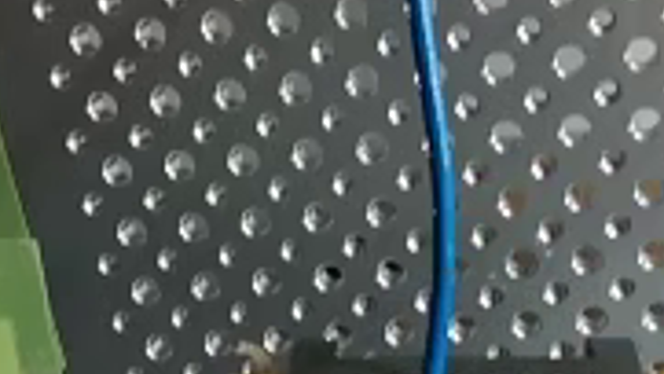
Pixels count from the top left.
<question>Range to the spot at pixel <34, 269>?
[A] 16.4 centimeters [B] 36.4 centimeters [C] 24.4 centimeters</question>
<answer>[B] 36.4 centimeters</answer>
<question>Tell me the distance between the spot at pixel <75, 218> and the spot at pixel <159, 243>.
[A] 7.6 centimeters [B] 4.6 centimeters [C] 2.7 centimeters</question>
<answer>[C] 2.7 centimeters</answer>
<question>How far does the spot at pixel <343, 20> lie from the point of view of this shot?
[A] 19.0 centimeters [B] 32.1 centimeters</question>
<answer>[B] 32.1 centimeters</answer>
<question>Let me know the depth of the spot at pixel <34, 247>.
[A] 36.2 centimeters [B] 18.0 centimeters [C] 72.9 centimeters</question>
<answer>[A] 36.2 centimeters</answer>
